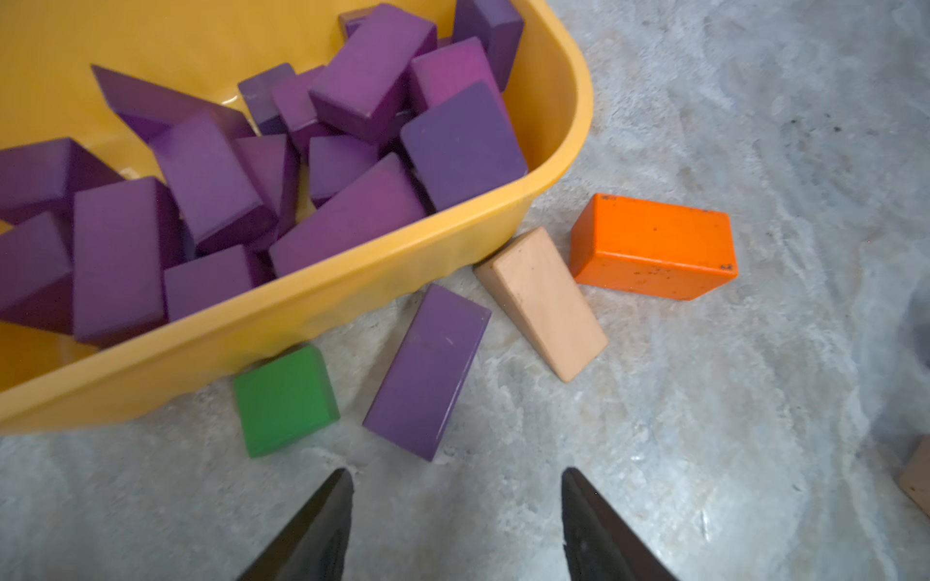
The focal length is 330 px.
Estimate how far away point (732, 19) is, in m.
0.227
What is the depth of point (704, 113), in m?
0.197
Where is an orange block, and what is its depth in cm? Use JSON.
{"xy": [655, 246], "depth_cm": 13.3}
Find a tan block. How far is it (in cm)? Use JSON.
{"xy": [544, 301], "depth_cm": 13.8}
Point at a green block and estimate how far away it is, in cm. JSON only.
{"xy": [284, 401], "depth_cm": 12.3}
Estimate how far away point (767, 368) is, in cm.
14.9
